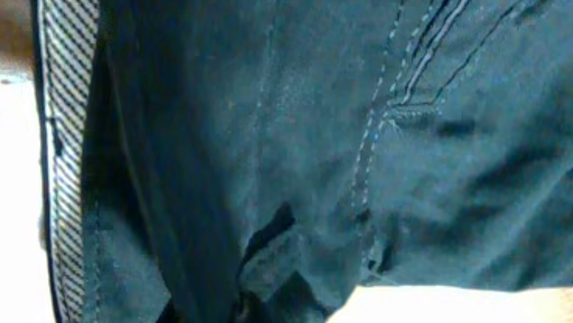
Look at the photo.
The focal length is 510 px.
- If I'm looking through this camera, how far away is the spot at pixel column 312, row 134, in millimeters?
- 130 mm
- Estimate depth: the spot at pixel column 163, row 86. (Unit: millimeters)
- 98 mm
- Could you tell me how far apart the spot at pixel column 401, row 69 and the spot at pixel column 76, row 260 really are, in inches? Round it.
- 4 in
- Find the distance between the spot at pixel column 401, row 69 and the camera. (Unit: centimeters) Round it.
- 13 cm
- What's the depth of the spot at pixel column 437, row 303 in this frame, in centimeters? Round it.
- 24 cm
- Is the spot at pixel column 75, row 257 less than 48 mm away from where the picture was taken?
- no
